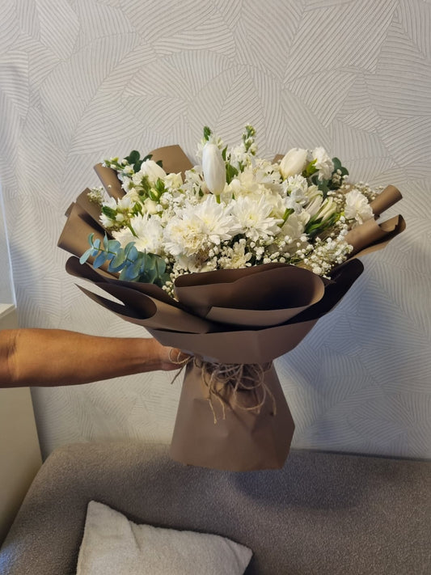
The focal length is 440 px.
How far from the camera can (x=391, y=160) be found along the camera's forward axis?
1.01 meters

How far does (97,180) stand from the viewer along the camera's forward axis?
1105 mm

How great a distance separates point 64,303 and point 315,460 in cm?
81

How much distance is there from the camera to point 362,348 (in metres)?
1.17

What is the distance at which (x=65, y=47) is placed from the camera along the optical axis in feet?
3.34

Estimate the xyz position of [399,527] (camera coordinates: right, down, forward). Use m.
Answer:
(0.44, 0.58, 1.07)

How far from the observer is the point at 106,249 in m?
0.62

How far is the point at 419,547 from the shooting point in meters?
1.04

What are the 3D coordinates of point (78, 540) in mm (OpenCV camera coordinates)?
(-335, 617, 1085)

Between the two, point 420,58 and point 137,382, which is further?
point 137,382

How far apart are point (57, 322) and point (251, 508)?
0.72 meters

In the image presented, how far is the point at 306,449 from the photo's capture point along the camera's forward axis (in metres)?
1.32

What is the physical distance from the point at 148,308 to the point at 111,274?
0.34ft

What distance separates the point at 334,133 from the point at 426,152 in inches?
8.2

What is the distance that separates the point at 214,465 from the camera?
32.2 inches

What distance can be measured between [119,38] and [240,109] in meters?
0.31

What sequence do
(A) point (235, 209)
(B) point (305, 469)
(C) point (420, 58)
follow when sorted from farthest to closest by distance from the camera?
(B) point (305, 469), (C) point (420, 58), (A) point (235, 209)

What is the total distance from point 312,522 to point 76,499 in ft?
1.98

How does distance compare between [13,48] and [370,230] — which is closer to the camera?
[370,230]

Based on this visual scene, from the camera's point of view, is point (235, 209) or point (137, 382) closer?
point (235, 209)

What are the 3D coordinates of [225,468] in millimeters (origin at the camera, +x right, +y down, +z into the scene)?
(18, 332, 816)

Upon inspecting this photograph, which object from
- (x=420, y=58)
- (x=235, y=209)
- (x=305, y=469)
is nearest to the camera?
(x=235, y=209)

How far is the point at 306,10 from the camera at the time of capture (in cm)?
94
